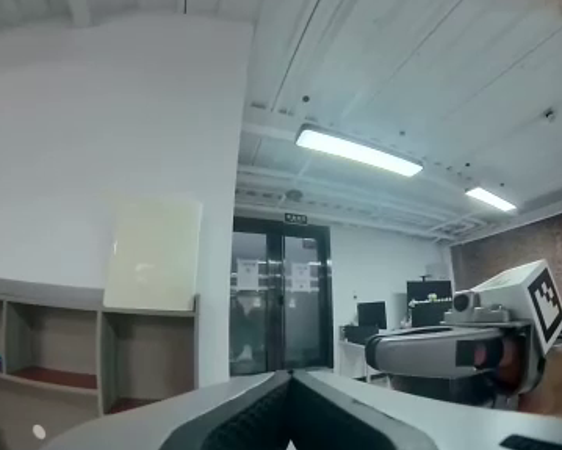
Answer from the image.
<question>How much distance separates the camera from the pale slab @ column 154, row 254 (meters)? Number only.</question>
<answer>0.61</answer>
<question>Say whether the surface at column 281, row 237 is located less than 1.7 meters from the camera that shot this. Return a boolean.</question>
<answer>false</answer>
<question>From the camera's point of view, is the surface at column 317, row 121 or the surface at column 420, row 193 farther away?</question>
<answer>surface at column 420, row 193</answer>
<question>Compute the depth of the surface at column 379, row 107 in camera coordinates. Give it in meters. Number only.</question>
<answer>1.87</answer>
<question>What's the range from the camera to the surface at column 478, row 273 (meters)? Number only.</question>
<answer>3.92</answer>
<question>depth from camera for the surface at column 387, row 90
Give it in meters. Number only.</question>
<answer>1.69</answer>
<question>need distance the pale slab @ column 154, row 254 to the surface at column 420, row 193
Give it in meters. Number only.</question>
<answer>3.55</answer>
